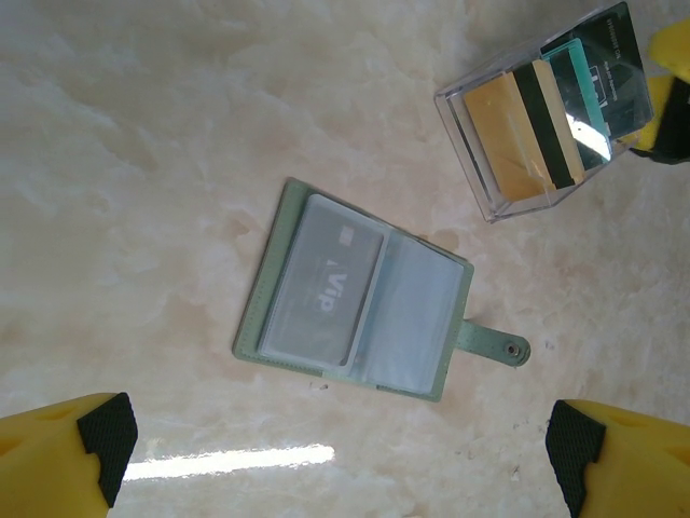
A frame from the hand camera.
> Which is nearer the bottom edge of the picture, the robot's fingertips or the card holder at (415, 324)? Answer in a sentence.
The robot's fingertips are nearer the bottom of the picture than the card holder at (415, 324).
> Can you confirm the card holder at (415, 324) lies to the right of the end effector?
yep
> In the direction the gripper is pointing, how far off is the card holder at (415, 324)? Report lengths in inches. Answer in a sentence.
The remaining forward travel before the fingers are even with the card holder at (415, 324) is 6.7 inches.
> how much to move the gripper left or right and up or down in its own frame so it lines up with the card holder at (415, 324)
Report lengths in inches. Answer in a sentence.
The in-plane displacement from the gripper axis to the card holder at (415, 324) amounts to 2.0 inches to the right and 3.6 inches down.
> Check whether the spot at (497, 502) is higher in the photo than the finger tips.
Nope.
